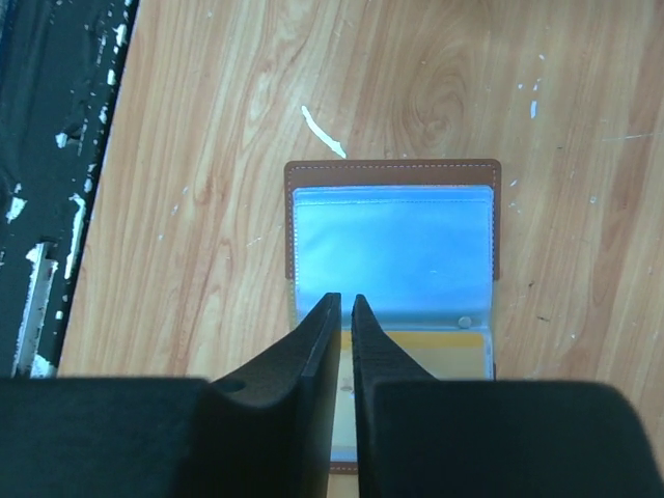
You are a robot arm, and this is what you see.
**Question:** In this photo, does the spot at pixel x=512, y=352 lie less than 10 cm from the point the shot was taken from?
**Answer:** Nope

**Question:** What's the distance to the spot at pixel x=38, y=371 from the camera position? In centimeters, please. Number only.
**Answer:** 24.8

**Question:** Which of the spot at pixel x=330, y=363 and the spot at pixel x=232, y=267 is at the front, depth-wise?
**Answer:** spot at pixel x=330, y=363

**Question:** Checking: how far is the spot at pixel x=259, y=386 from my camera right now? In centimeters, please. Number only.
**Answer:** 7.5

